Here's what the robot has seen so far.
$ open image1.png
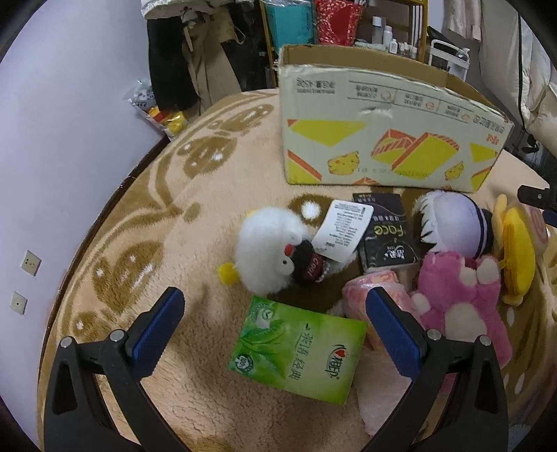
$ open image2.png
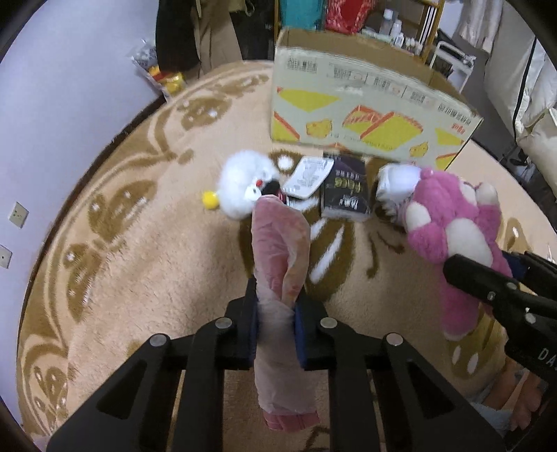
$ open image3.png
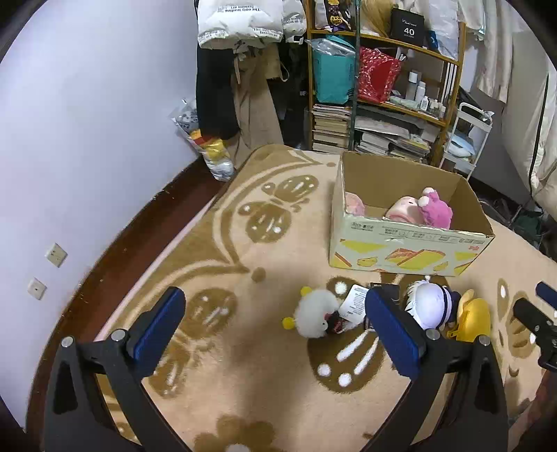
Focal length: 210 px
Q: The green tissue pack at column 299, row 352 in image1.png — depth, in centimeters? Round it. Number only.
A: 10
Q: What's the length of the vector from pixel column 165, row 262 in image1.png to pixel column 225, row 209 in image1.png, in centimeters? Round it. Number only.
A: 8
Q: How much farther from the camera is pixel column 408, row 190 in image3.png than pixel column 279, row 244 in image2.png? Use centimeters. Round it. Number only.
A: 22
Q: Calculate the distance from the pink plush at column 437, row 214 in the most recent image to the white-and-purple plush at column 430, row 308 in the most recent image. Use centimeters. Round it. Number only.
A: 13
